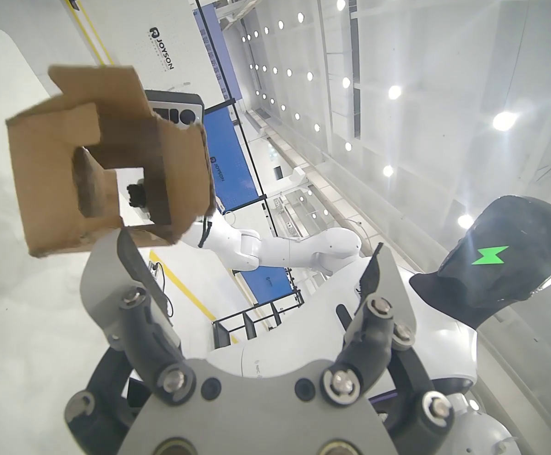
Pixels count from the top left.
**Question:** Need the farther of point x=262, y=343 and point x=456, y=308 from the camera.
**Answer:** point x=262, y=343

**Question:** Given 6.2 metres, is point x=468, y=131 nearer the camera than that?
**Answer:** yes

**Question:** what is distance of point x=368, y=162 to the camera
**Answer:** approximately 5.08 metres

